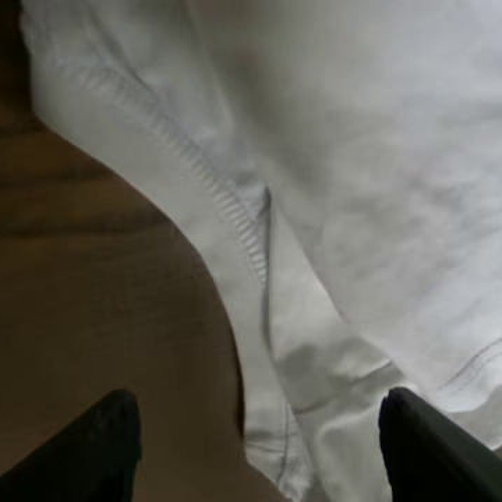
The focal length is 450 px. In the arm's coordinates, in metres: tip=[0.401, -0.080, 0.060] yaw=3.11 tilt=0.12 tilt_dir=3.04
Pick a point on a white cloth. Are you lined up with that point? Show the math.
White cloth: at (417, 161)
Going straight down, the gripper lands at: (233, 260)
Offset right in the picture ≈ 0.051 m
Offset up in the picture ≈ 0.039 m
Picture right, in the arm's axes = (cos(yaw), sin(yaw)) = (cos(3.11), sin(3.11)) = (-1.000, 0.032)
Picture up, in the arm's axes = (-sin(yaw), cos(yaw)) = (-0.032, -1.000)
Move = offset right · picture right + offset up · picture up = 0.051 · (-1.000, 0.032) + 0.039 · (-0.032, -1.000) = (-0.052, -0.037) m
Goal = tip + move = (0.401, -0.080) + (-0.052, -0.037) = (0.349, -0.117) m
Distance to move = √((-0.052)² + (-0.037)²) = 0.064 m
Lined up (within 0.02 m)? 0.064 ≥ 0.02, so no
